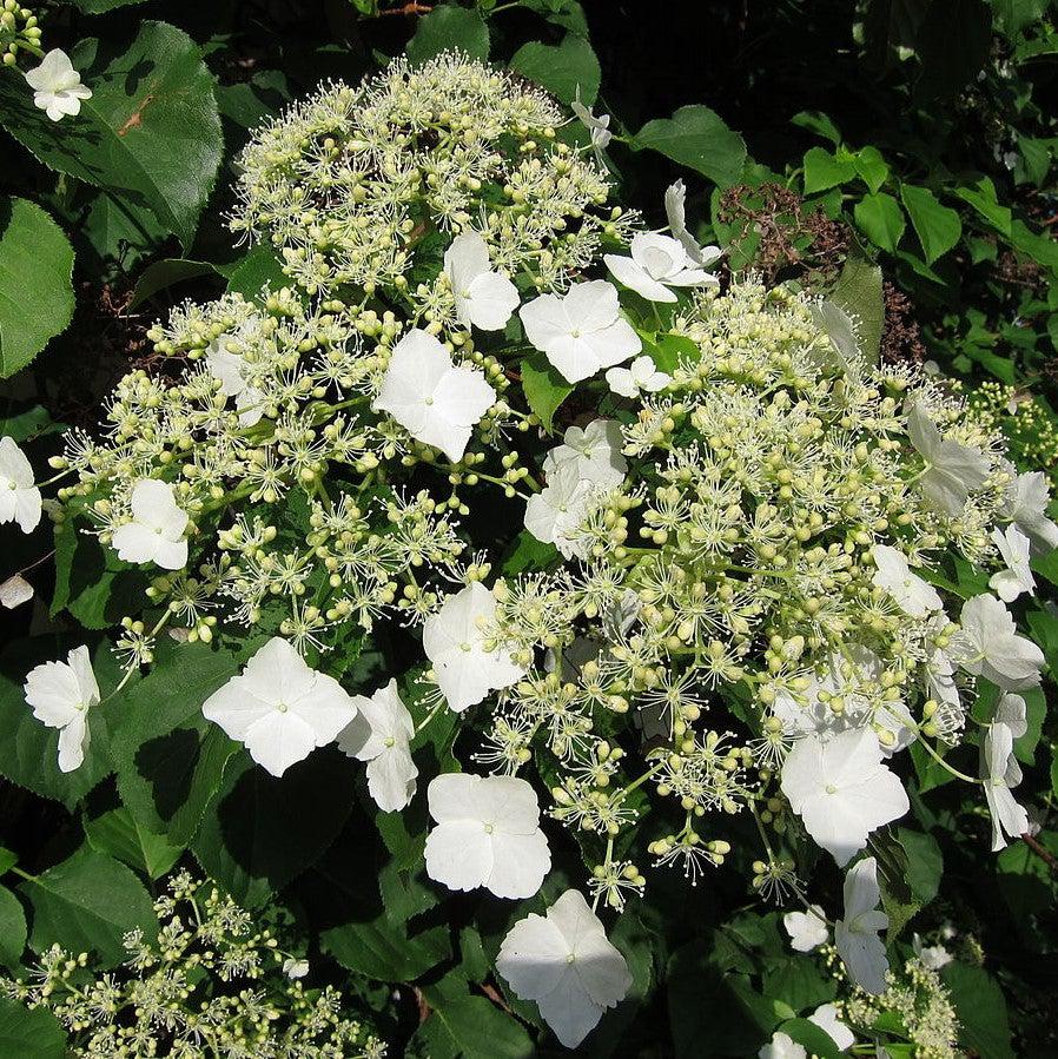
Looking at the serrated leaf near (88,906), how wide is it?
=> Maybe 4.4 cm.
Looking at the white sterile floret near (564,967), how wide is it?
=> Maybe 3.3 cm.
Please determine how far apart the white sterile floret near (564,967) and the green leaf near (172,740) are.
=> Around 11.7 cm.
